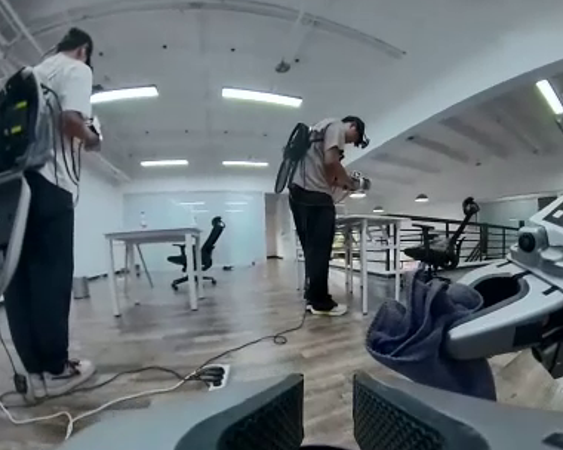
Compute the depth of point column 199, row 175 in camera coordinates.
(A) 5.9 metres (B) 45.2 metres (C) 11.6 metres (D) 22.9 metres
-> A
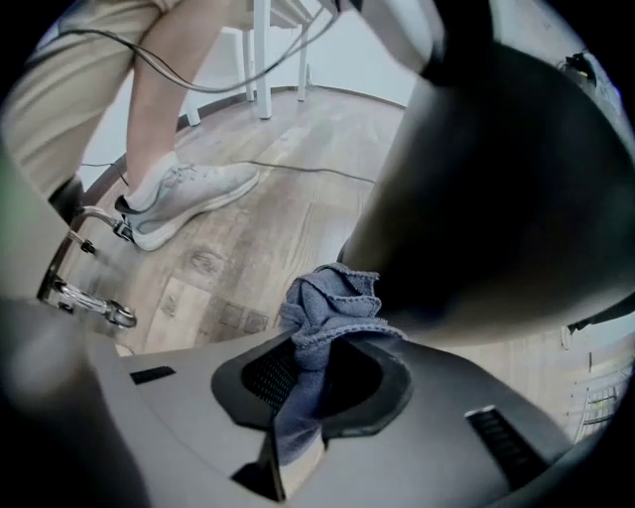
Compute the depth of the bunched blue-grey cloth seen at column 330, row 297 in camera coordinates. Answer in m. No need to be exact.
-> 0.1 metres.
